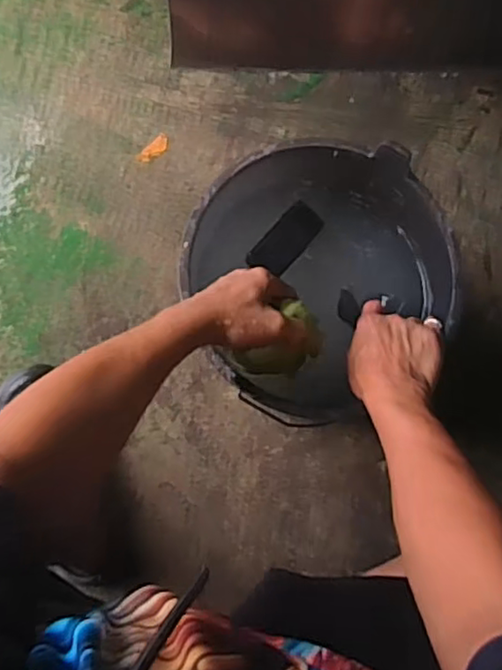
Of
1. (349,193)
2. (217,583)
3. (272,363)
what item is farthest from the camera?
(217,583)

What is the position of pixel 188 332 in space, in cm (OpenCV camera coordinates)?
(-5.3, -0.5, 54.4)

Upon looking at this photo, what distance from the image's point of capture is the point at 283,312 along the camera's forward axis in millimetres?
611

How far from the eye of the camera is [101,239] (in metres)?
0.965

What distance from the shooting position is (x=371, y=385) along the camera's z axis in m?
0.605

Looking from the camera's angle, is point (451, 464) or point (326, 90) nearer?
point (451, 464)

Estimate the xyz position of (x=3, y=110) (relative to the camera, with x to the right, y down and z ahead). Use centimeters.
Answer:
(-40.6, -36.8, 100.6)

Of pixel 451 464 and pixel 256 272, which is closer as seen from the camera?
pixel 451 464

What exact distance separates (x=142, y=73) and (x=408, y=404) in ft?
2.448

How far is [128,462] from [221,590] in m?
0.208

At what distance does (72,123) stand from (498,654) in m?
0.913

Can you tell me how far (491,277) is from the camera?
966 millimetres

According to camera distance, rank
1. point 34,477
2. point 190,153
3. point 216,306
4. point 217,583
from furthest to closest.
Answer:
point 190,153 → point 217,583 → point 216,306 → point 34,477

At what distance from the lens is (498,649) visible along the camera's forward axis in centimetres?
39.7

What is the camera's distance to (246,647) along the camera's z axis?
32.5 cm

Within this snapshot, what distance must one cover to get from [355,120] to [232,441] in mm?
539

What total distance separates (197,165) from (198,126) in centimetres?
7.3

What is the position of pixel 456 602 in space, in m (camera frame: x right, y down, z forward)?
(0.140, 0.178, 0.453)

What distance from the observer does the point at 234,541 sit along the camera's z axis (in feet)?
2.971

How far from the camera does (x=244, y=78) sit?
3.344 feet

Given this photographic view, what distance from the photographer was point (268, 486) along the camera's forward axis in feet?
2.996

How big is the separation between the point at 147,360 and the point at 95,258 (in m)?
0.497
